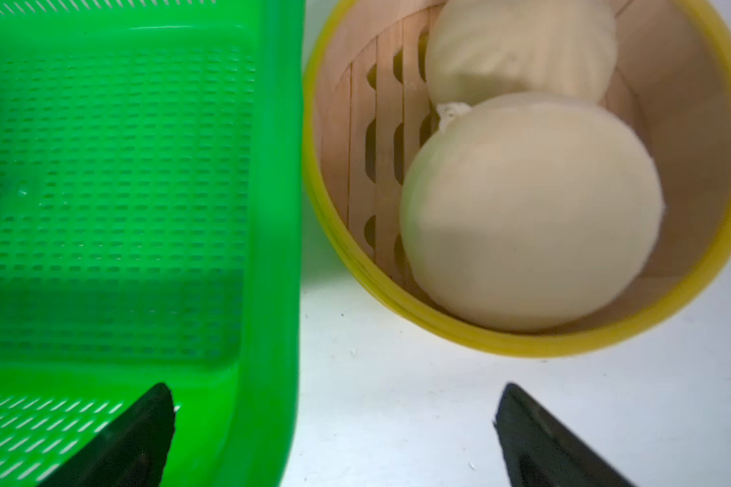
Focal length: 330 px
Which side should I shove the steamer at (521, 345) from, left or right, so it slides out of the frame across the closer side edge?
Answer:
left
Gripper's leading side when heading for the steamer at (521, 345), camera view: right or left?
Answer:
right
